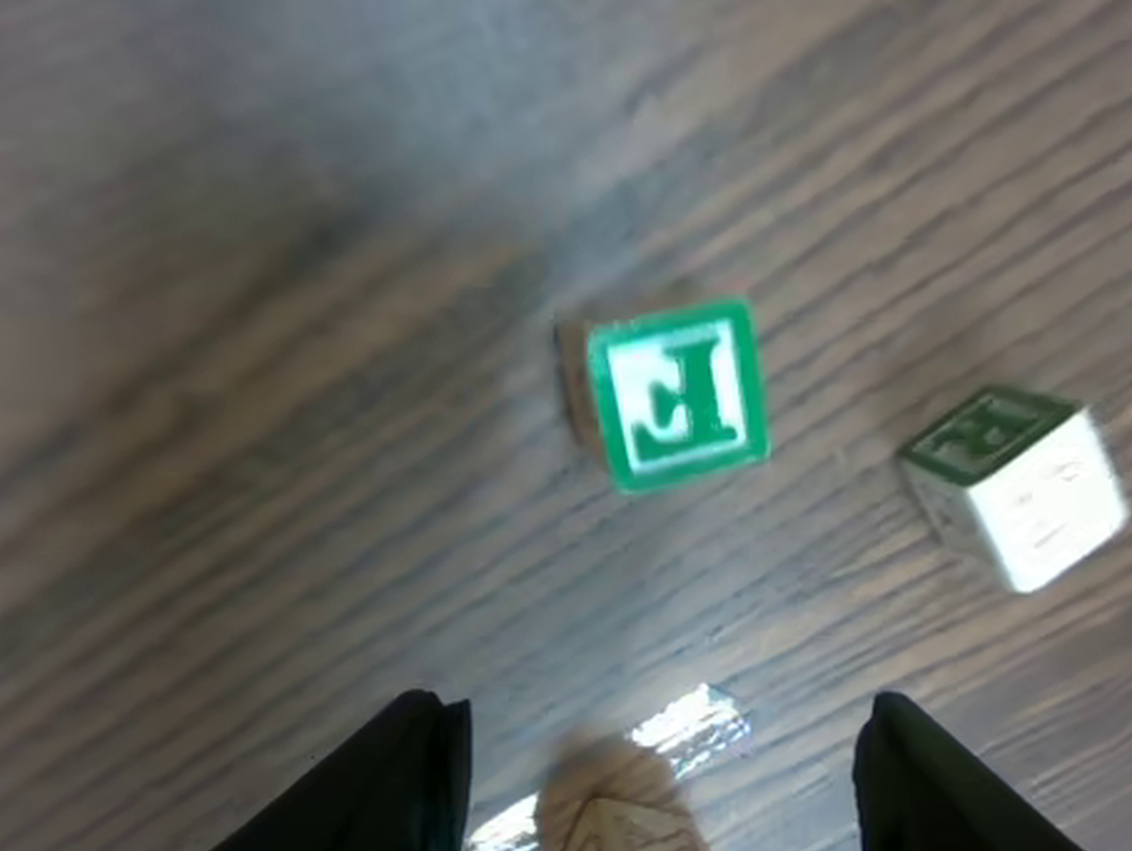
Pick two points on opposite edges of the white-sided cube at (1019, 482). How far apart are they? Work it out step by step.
Physical span ≈ 4.2 cm
Edge pixels: (964, 403), (1075, 562)
Span in the image = sqrt((1075 - 964)^2 + (562 - 403)^2) = 194 px
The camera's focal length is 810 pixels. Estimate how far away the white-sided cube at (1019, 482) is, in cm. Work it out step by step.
Depth = focal length * physical span / span in the image = 810 * 4.2 / 194 = 17.5 cm
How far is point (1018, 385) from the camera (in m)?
0.195
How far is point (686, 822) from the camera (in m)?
0.200
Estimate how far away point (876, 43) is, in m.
0.166
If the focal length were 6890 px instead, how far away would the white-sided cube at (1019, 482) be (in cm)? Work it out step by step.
Depth = focal length * physical span / span in the image = 6890 * 4.2 / 194 = 149.2 cm
